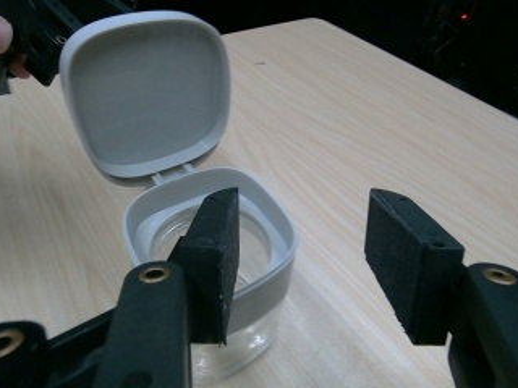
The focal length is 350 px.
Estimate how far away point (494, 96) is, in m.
1.66
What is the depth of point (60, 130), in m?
0.36
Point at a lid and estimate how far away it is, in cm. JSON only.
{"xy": [143, 62], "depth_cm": 15.4}
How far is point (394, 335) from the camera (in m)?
0.24
